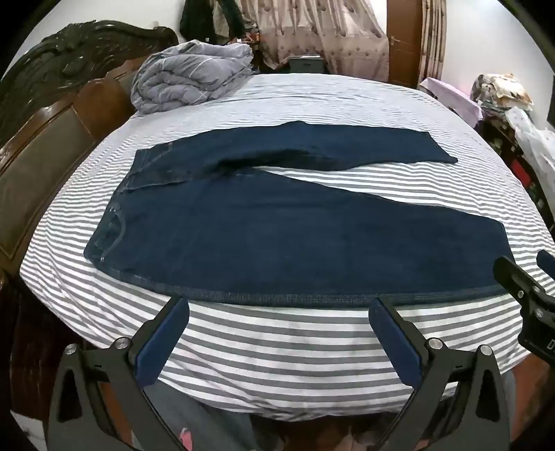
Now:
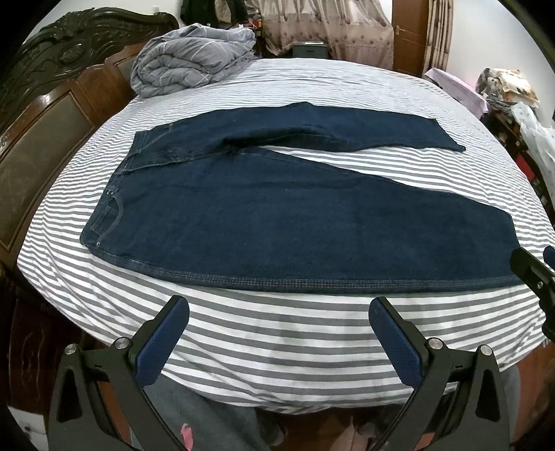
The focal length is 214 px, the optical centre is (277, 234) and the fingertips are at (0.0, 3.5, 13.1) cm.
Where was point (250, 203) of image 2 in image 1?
[245, 222]
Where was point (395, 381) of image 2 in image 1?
[384, 389]
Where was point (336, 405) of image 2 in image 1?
[330, 412]
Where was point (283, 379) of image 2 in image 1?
[276, 387]
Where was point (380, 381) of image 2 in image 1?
[368, 390]
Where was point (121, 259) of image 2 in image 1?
[125, 274]
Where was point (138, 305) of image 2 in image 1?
[141, 317]
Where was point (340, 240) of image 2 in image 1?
[329, 257]
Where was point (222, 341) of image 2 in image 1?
[218, 351]
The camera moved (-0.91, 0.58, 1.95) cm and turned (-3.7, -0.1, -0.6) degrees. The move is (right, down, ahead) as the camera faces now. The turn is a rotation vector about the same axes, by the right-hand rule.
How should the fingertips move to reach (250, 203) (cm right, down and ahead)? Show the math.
Same point in image 1: (245, 222)
Lens distortion: small
Corrected for the turn = (245, 222) rotated by (3.7, 0.1, 0.6) degrees = (245, 208)
Disparity in x = 245 - 250 = -5 px, too small to triangulate
Depth ~ 30.8 cm
Right of the camera = (x - centre x) * depth / focal length = (250 - 277) * 30.8 / 214 = -3.9 cm
Down from the camera = (y - centre y) * depth / focal length = (203 - 234) * 30.8 / 214 = -4.5 cm
From the fingertips = (right, down, depth) - fingertips = (-3.9, -4.5, 30.8) - (0.0, 3.5, 13.1) = (-3.9, -8.0, 17.7) cm
Would closing now pinch that exact spot? no
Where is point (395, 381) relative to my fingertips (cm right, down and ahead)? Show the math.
Same point in image 1: (384, 389)
Lens distortion: too large to triangulate
Depth ~ 16.7 cm
Right of the camera ~ 13.0 cm
Down from the camera ~ 16.3 cm
From the fingertips = (right, down, depth) - fingertips = (13.0, 16.3, 16.7) - (0.0, 3.5, 13.1) = (13.0, 12.8, 3.6) cm
Would closing now pinch that exact spot? no
